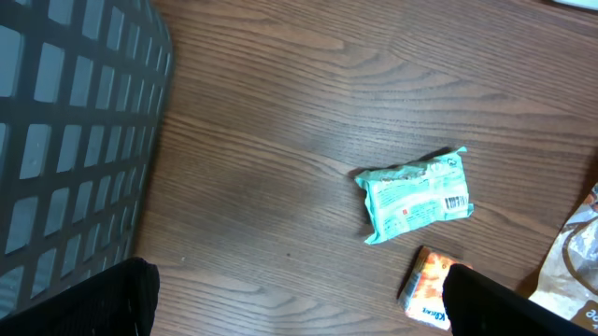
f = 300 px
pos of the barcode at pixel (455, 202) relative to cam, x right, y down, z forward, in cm (16.4, 3.5, 31.9)
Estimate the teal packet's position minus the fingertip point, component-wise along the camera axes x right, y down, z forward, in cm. (12.2, -0.7, 21.6)
